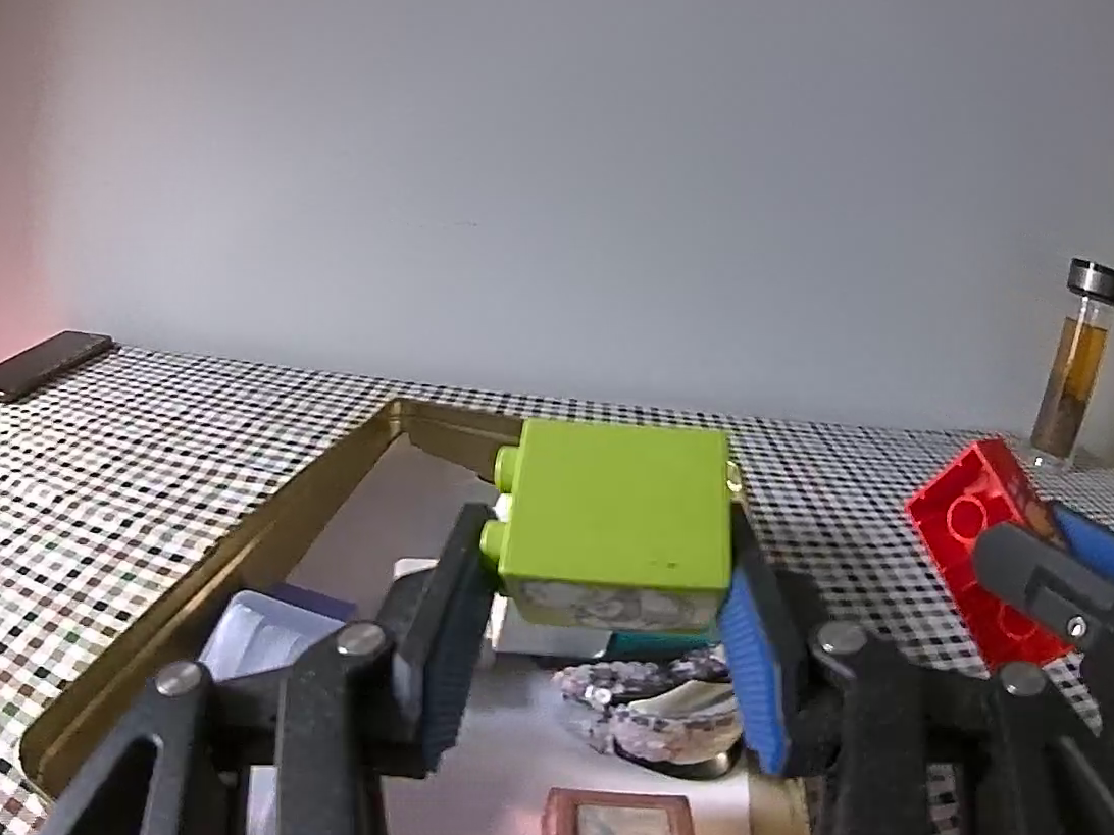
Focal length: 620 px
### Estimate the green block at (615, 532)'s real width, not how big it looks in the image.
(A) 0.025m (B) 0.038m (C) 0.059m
B

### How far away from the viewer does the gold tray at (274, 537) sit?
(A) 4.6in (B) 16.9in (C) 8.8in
C

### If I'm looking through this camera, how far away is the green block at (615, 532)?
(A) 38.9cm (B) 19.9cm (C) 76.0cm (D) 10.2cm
D

